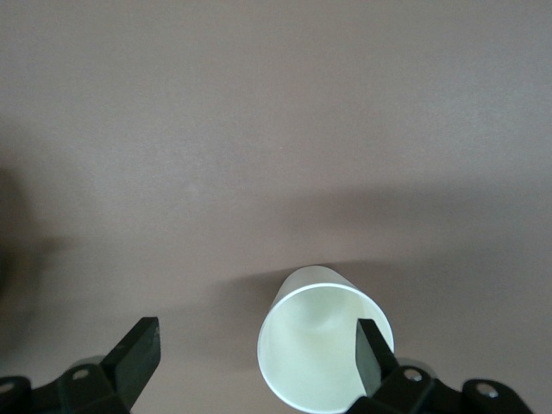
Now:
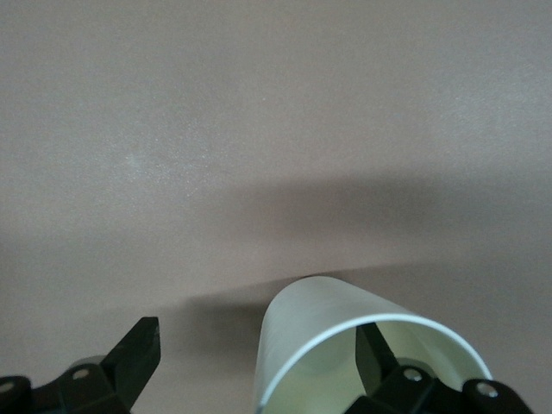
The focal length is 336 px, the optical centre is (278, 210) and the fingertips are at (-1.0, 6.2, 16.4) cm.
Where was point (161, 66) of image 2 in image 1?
[212, 126]
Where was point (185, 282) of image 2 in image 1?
[227, 270]
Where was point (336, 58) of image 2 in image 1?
[330, 117]
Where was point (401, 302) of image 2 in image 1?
[370, 286]
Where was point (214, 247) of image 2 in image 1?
[247, 245]
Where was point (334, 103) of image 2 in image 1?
[328, 146]
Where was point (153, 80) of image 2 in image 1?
[207, 135]
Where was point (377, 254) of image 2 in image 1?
[357, 248]
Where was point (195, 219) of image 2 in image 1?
[234, 226]
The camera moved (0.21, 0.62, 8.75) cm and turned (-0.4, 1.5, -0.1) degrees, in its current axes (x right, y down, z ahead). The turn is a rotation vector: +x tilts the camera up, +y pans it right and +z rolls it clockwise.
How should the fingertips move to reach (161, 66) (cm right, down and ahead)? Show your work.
Same point in image 1: (212, 126)
Lens distortion: small
Without the rotation = (212, 126) rotated by (0.4, -1.5, 0.1) degrees = (203, 123)
Parallax in y = 123 - 66 = 57 px
Pixels from centre = 123 - 210 = -87 px
Depth = (focal length * move down - pixels from centre * move ahead) / parallax = (336 * 0.62 - (-87) * 8.75) / 57 = (208.32 - (-761.25)) / 57 = 969.57 / 57 = 17.0 cm
Right of the camera = (x - centre x) * depth / focal length = (161 - 278) * 17.0 / 336 = -5.9 cm
Down from the camera = (y - centre y) * depth / focal length = (66 - 210) * 17.0 / 336 = -7.3 cm
From the fingertips = (right, down, depth) - fingertips = (-5.9, -7.3, 17.0) - (-1.0, 6.2, 16.4) = (-4.9, -13.5, 0.6) cm
Is that point where the fingertips would close? no
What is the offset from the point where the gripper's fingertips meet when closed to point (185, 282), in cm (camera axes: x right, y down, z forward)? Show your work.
Same point in image 1: (227, 270)
Lens distortion: small
Without the rotation = (227, 270) rotated by (0.4, -1.5, 0.1) degrees = (218, 268)
Parallax in x = 218 - 185 = 33 px
Pixels from centre = 218 - 278 = -60 px
Depth = (focal length * move right - pixels from centre * move ahead) / parallax = (336 * 0.21 - (-60) * 8.75) / 33 = (70.56 - (-525)) / 33 = 595.56 / 33 = 18.0 cm
Right of the camera = (x - centre x) * depth / focal length = (185 - 278) * 18.0 / 336 = -5.0 cm
Down from the camera = (y - centre y) * depth / focal length = (282 - 210) * 18.0 / 336 = 3.9 cm
From the fingertips = (right, down, depth) - fingertips = (-5.0, 3.9, 18.0) - (-1.0, 6.2, 16.4) = (-4.0, -2.3, 1.6) cm
Is that point where the fingertips would close? no
